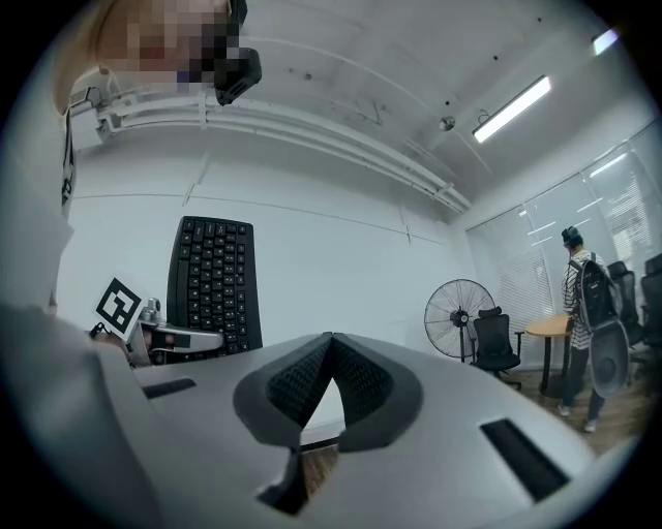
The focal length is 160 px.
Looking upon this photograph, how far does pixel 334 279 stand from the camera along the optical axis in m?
1.333

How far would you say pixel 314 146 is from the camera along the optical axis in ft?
4.147

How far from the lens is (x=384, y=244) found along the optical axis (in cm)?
167.9

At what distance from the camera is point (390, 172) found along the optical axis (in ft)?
5.170

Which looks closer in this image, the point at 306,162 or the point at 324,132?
the point at 324,132

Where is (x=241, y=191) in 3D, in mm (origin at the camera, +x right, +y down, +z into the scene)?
(-809, -626, 1219)

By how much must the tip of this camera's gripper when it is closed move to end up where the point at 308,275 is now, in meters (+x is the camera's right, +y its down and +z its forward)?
(-0.182, 0.059, 1.148)

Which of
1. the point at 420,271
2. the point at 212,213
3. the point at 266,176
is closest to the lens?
the point at 212,213

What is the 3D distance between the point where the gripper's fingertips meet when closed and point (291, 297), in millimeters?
1109

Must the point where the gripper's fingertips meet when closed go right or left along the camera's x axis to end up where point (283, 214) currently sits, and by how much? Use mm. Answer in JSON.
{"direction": "left", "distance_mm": 418}

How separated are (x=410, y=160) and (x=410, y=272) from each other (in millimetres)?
1250

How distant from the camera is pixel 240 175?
1259 mm

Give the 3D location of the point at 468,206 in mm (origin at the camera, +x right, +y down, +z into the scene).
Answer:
(2263, -924, 2041)

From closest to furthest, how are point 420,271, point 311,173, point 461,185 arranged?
point 311,173, point 420,271, point 461,185

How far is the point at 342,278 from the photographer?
1368 millimetres

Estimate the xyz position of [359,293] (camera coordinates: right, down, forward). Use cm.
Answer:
(24.9, 29.5, 139.0)

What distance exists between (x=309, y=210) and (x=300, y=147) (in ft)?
3.149

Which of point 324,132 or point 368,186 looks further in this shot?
point 368,186

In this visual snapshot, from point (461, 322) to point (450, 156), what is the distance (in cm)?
260.5

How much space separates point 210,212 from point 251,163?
0.680 meters

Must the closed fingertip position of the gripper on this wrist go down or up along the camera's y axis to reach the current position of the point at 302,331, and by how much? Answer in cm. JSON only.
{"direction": "down", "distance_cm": 47.2}

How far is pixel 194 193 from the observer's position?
1.035m

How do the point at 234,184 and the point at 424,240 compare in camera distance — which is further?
the point at 424,240

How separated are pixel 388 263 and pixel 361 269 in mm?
364

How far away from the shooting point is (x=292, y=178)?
4.819 ft

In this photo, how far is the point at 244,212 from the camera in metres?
1.181

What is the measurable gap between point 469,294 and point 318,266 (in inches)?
59.48
